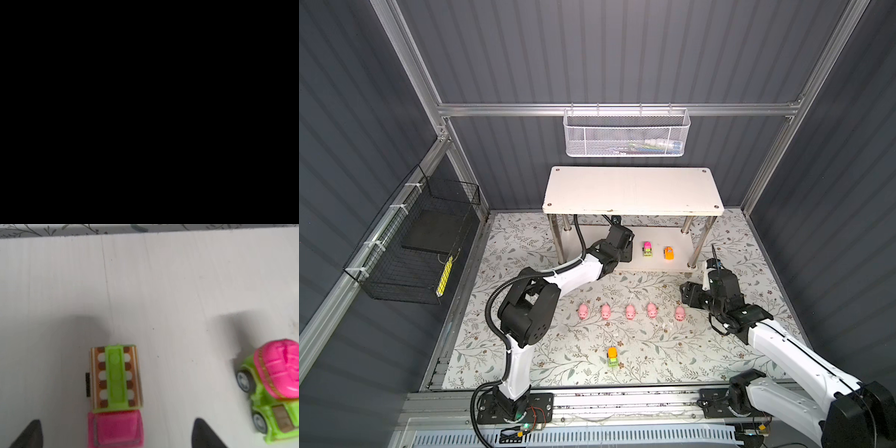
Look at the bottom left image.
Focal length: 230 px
Tell me the distance from the viewpoint to the pink drum at [281, 390]. Measure in cm. Number only.
14.0

So is the surface at [25, 272] further from the camera than 20 cm, would you say? Answer yes or no.
no

Please verify whether the lens is less than 12 cm from the surface at [201, 250]. Answer yes or no.
no

Estimate how far the pink drum at [281, 390] lies from the surface at [162, 264] in the physical scene. Measure in cm. Number only.
10.6

What distance is there between the surface at [36, 312] and the surface at [196, 346] in cm? Number only.
11.0

Estimate the real-world distance between the surface at [25, 272] and the surface at [245, 250]. Measure in cm. Number only.
17.9

